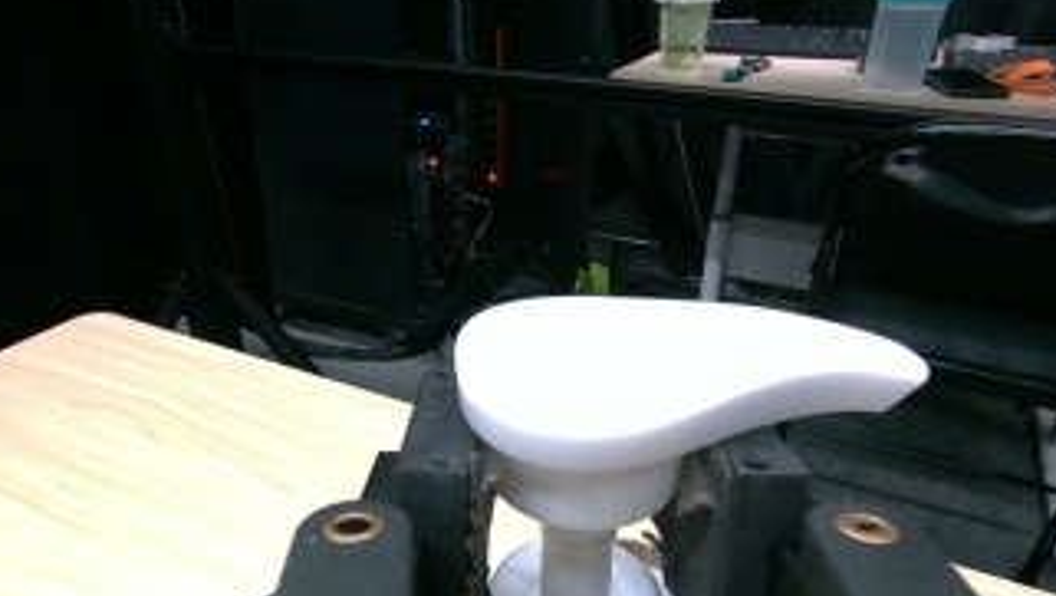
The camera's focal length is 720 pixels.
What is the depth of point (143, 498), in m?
0.441
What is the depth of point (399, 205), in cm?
161.3
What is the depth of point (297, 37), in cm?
149.4
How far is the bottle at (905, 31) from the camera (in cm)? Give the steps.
Physical size: about 8.3 cm
Edge pixels: (871, 25), (936, 38)
Apparent size = sqrt((936 - 871)^2 + (38 - 25)^2) = 66 px
Depth = focal length * physical size / apparent size = 720 * 8.3 / 66 = 90.5 cm
